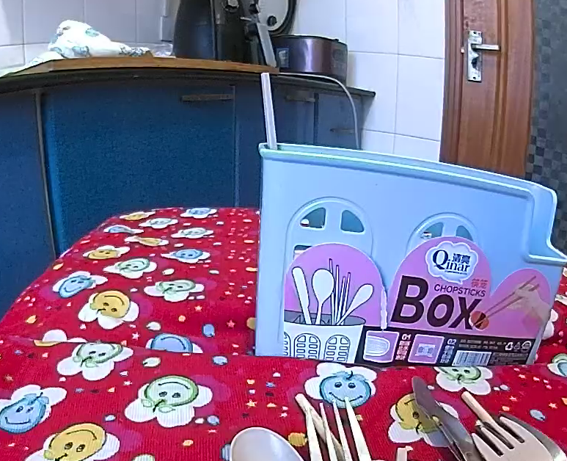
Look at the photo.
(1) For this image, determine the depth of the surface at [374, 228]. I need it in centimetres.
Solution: 22.3 cm
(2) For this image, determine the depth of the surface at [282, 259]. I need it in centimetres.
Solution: 23.2 cm
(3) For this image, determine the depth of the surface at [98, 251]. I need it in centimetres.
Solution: 38.0 cm
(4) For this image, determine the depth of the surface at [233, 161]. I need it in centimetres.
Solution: 100.4 cm
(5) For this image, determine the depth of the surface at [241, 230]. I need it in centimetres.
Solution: 46.9 cm
